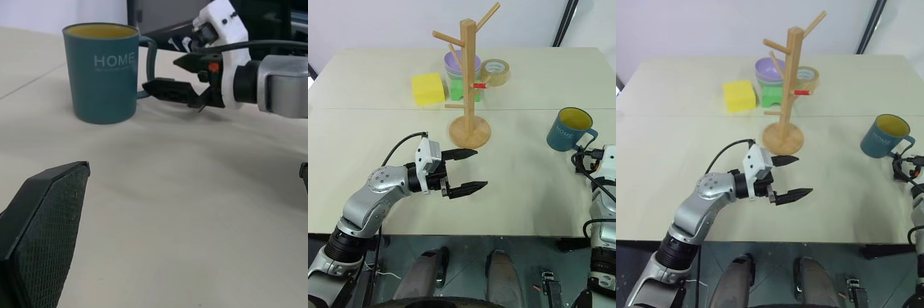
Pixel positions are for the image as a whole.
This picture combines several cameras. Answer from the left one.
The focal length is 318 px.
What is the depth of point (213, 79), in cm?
35.1
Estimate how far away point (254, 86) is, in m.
0.325
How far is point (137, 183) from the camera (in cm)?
27.3
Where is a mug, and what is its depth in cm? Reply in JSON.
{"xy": [101, 71], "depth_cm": 32.0}
